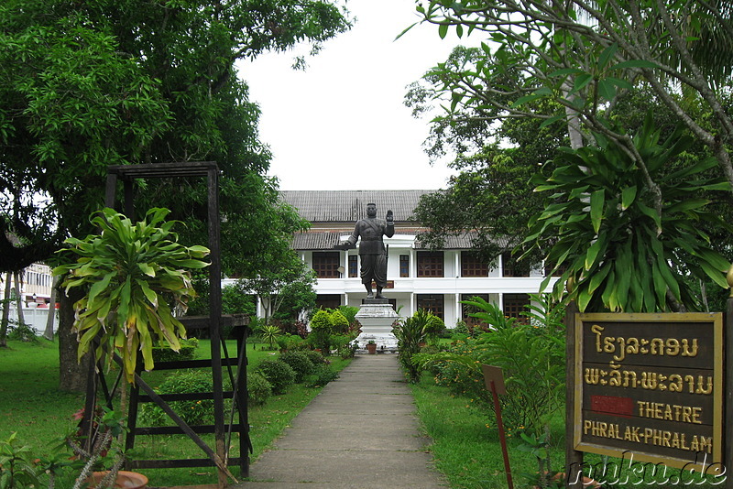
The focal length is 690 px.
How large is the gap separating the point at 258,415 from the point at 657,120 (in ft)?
39.8

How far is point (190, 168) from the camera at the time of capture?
5074mm

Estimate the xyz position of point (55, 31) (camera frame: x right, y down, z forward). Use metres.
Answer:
(-4.18, -2.87, 9.31)

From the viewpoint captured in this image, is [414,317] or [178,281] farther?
[414,317]

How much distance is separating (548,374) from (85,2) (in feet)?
27.0

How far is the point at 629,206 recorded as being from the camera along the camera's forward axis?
423cm

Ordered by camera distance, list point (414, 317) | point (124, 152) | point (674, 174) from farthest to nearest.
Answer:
1. point (414, 317)
2. point (124, 152)
3. point (674, 174)

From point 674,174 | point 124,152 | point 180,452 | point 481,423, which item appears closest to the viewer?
point 674,174

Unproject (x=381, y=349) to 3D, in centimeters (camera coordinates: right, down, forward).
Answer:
(47, 327, 2158)

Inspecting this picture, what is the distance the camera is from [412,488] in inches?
204

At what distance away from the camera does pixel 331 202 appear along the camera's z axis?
4512 cm

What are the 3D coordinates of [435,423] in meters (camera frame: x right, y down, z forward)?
(0.79, 2.05, 7.91)

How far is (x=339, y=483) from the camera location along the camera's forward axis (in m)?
5.29

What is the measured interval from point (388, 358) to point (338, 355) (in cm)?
141

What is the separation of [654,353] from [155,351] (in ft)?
51.7

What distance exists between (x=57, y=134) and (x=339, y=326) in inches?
544

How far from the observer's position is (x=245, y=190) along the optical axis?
12.4 m

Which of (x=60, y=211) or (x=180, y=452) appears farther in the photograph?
(x=60, y=211)

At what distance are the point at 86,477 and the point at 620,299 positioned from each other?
11.1 ft

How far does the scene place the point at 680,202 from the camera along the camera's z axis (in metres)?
4.52

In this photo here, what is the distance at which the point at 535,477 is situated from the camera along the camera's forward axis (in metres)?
4.38

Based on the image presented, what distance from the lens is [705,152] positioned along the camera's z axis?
14.8 m

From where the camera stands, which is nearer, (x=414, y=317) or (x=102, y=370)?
(x=102, y=370)
